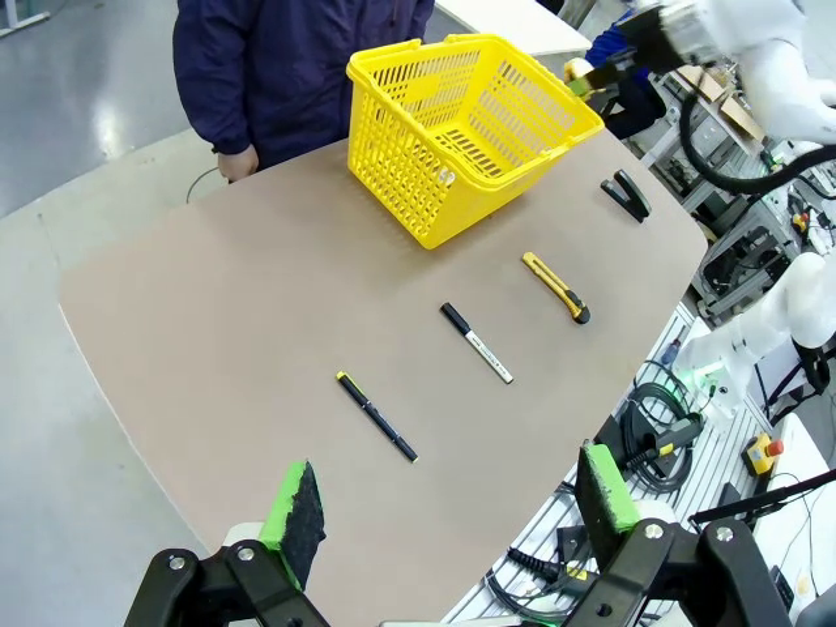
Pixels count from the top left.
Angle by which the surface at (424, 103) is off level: 84 deg
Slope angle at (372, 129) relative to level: 82 deg
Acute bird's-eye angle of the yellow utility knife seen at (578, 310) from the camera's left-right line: 49 deg
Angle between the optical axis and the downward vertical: 35 deg
